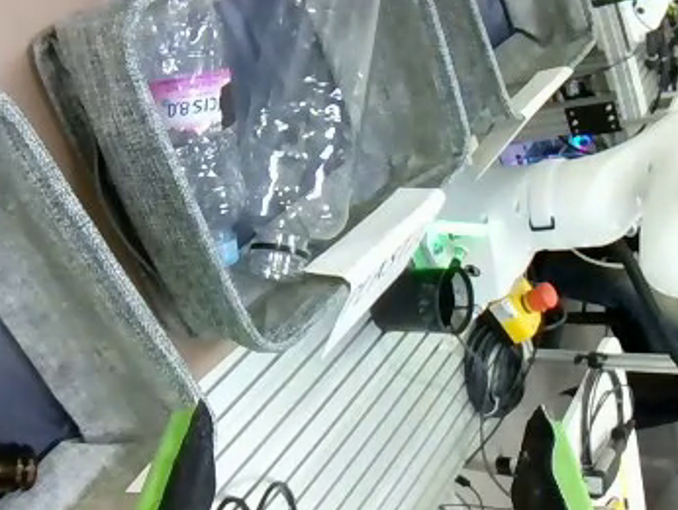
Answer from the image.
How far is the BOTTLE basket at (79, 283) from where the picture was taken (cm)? approximately 34.0 cm
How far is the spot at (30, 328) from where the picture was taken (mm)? approximately 377 mm
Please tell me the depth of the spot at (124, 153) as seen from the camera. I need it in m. approximately 0.359 m
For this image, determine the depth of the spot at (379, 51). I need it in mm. approximately 560 mm
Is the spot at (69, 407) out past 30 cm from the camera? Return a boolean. true
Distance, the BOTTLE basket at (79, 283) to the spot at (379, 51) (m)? approximately 0.326 m
